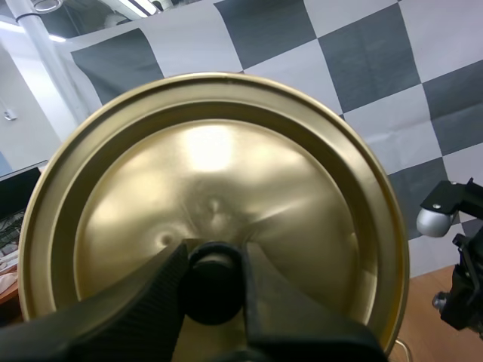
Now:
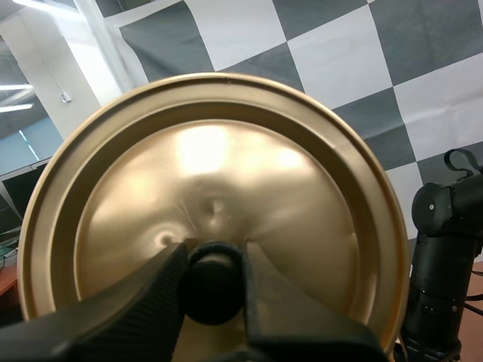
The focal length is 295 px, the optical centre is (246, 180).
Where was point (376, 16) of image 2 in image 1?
[325, 50]
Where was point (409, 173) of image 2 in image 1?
hidden
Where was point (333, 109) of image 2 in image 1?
hidden
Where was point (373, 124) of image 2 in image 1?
hidden
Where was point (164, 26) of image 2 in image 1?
[119, 52]
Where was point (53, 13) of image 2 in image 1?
out of view
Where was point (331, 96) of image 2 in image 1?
hidden
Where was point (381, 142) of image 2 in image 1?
hidden
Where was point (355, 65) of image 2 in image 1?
[308, 93]
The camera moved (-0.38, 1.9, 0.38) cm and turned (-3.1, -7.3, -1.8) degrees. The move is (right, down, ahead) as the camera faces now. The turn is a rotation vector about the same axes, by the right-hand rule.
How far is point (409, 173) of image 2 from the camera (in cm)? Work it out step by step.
In image 1: hidden, so can't triangulate
Depth ≈ 58.8 cm
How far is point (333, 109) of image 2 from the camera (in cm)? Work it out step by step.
In image 1: hidden, so can't triangulate
Depth ≈ 58.8 cm
